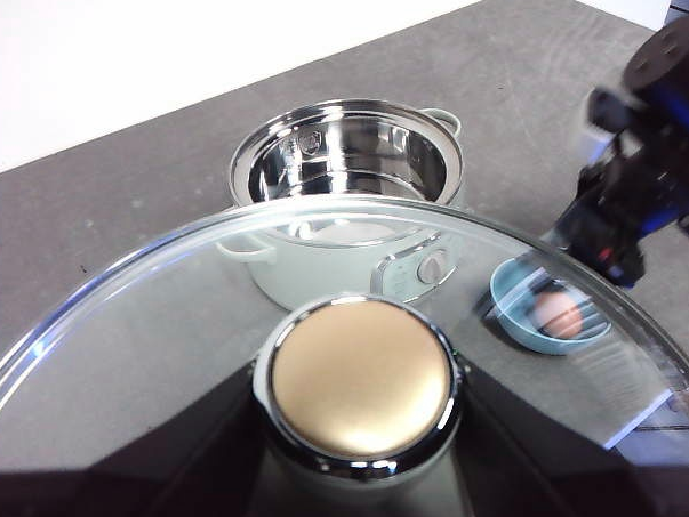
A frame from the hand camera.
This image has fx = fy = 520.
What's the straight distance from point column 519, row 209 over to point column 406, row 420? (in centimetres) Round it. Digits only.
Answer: 60
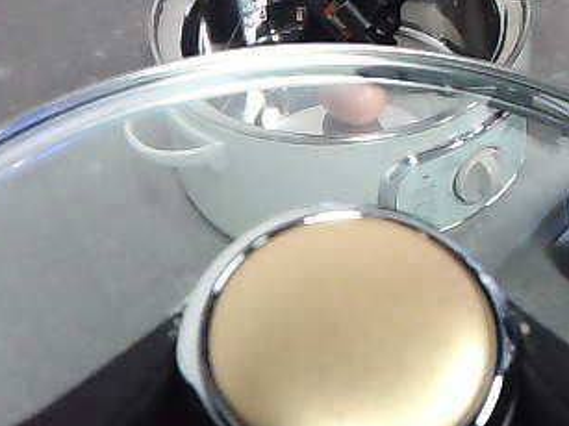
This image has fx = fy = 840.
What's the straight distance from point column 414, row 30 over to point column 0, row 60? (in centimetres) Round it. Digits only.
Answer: 36
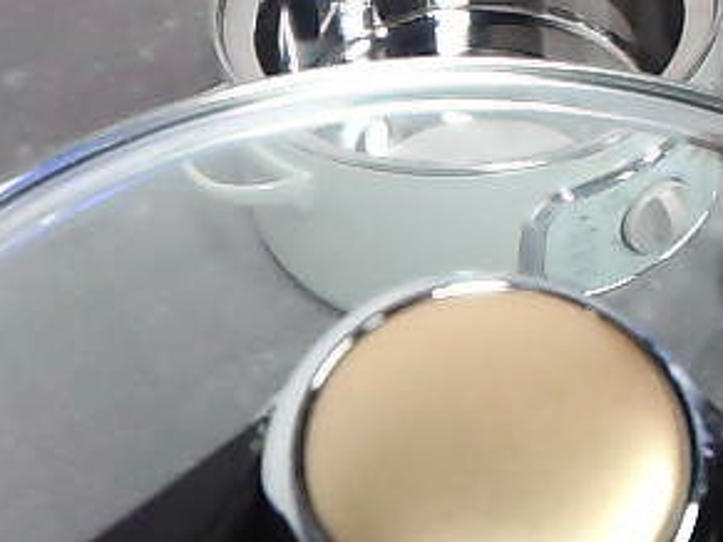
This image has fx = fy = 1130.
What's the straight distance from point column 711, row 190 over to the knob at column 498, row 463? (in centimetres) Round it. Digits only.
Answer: 40
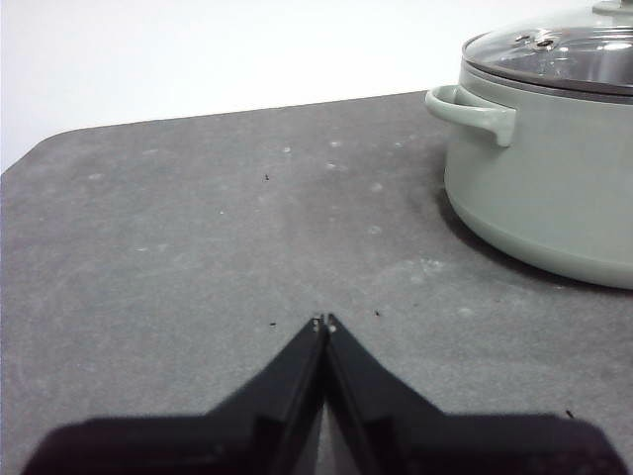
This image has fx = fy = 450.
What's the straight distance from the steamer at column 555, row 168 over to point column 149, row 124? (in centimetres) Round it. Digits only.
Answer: 63
